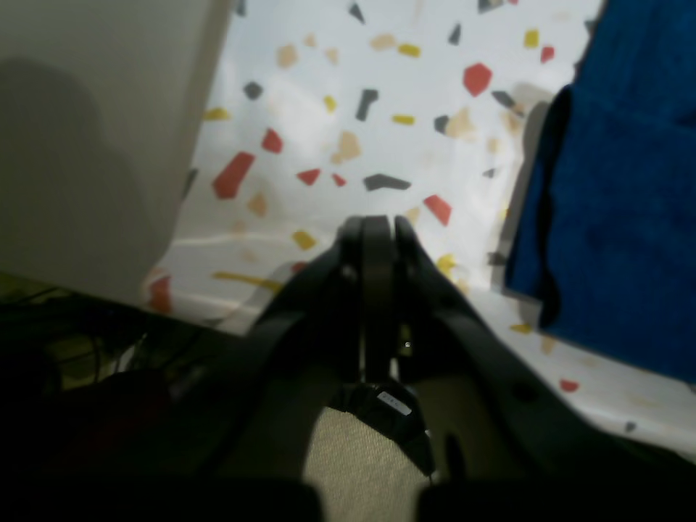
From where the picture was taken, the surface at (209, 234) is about 16.2 centimetres away.
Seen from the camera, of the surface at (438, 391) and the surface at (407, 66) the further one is the surface at (407, 66).
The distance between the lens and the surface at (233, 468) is 5.7 centimetres.
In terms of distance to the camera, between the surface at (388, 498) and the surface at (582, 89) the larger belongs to the surface at (388, 498).
